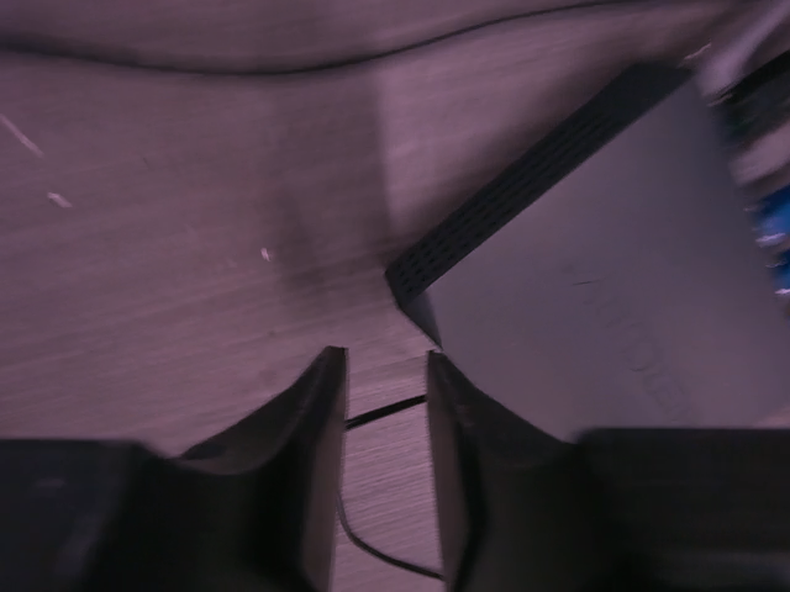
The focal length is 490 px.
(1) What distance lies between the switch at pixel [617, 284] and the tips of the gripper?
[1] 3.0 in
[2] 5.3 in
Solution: 1
